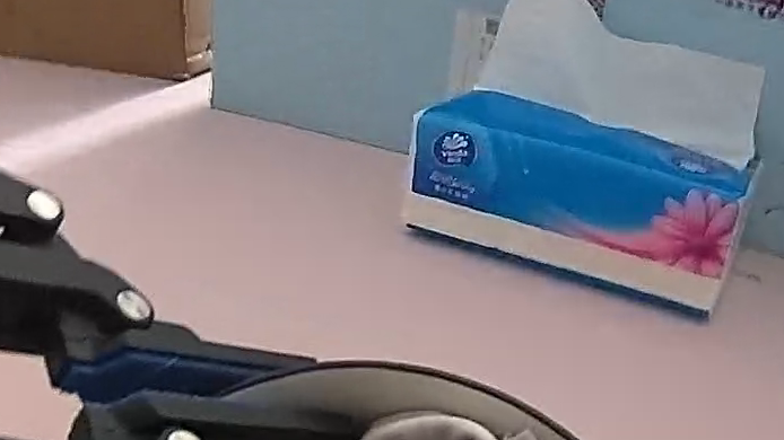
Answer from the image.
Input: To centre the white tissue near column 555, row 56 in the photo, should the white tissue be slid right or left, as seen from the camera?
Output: left
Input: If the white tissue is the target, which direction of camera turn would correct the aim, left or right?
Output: right
